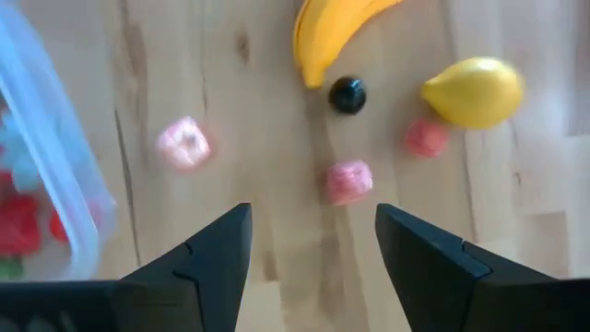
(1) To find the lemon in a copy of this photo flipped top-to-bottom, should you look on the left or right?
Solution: right
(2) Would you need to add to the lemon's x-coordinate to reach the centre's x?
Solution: no
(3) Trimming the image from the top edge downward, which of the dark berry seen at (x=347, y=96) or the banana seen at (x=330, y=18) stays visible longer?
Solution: the dark berry
